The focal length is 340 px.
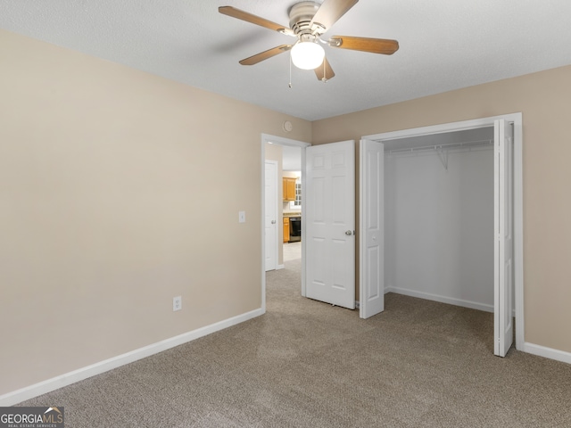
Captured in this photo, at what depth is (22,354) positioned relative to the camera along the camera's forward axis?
225 cm

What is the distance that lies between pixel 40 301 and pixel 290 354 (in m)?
1.90

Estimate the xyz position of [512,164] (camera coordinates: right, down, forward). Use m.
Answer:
(1.97, -0.43, 2.95)

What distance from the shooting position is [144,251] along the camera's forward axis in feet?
9.43

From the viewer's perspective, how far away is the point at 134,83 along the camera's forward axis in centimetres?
279

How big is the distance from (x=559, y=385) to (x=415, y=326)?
1.28 m

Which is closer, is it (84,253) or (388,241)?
(84,253)

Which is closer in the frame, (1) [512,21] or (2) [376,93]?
(1) [512,21]

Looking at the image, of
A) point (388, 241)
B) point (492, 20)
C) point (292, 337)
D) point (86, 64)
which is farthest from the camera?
point (388, 241)

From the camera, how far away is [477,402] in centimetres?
221

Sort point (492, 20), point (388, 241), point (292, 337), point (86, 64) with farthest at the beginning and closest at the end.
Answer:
point (388, 241) → point (292, 337) → point (86, 64) → point (492, 20)

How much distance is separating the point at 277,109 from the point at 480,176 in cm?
257

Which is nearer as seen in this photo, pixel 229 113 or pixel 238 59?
pixel 238 59

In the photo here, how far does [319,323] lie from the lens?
11.9ft

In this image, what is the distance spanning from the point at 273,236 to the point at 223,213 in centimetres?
296

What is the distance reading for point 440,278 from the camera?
14.7 ft

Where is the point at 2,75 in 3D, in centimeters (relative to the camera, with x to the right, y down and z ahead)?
(-179, -88, 215)

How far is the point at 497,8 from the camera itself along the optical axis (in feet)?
6.29

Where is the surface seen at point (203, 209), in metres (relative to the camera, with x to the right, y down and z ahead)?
(-0.79, -0.05, 3.32)

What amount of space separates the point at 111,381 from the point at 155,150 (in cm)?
183

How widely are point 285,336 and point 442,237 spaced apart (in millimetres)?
2536

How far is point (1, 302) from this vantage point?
2.16 metres

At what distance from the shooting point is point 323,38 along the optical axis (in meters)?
2.30
